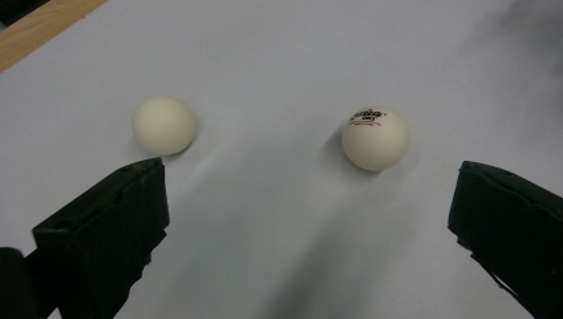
The white ball at pixel (x=376, y=136) is approximately 38 mm in width.
The camera is separated from the white ball at pixel (x=376, y=136) by 162 mm.
